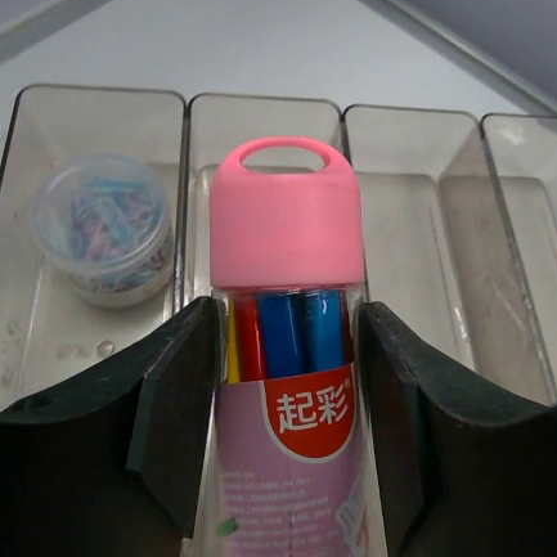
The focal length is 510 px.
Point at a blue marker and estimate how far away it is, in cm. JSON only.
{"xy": [277, 306], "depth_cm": 12.3}
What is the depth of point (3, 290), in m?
0.21
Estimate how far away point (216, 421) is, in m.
0.13
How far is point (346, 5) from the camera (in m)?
0.39
